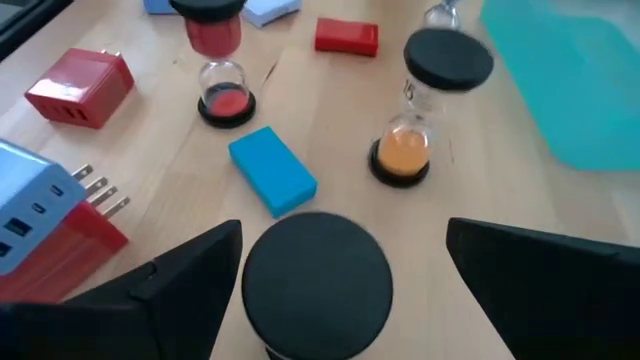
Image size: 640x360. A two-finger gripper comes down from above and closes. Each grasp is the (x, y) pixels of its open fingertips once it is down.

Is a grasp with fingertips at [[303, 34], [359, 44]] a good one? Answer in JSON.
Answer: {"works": false, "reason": "finger_hits_object"}

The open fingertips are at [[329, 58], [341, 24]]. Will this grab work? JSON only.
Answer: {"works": true}

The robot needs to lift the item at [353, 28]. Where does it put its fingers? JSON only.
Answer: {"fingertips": [[308, 34], [384, 48]]}

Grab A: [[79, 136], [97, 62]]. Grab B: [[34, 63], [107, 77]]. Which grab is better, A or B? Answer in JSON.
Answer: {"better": "A", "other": "finger_hits_object"}

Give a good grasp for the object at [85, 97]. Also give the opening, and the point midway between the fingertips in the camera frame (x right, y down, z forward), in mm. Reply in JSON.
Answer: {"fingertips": [[27, 110], [112, 123]], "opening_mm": 66, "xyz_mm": [-189, -47, 245]}

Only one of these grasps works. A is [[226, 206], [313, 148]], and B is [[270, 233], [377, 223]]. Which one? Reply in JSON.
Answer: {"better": "A", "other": "misses"}

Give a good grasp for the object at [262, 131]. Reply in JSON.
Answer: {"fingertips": [[236, 194], [305, 155]]}

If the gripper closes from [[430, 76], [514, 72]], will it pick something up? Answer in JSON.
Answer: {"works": false, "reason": "finger_hits_object"}

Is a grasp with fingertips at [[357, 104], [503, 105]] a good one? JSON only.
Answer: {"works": true}

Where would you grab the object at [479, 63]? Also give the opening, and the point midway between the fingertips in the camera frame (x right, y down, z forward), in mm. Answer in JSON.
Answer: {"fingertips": [[377, 76], [486, 117]], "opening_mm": 68, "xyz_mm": [67, -50, 195]}

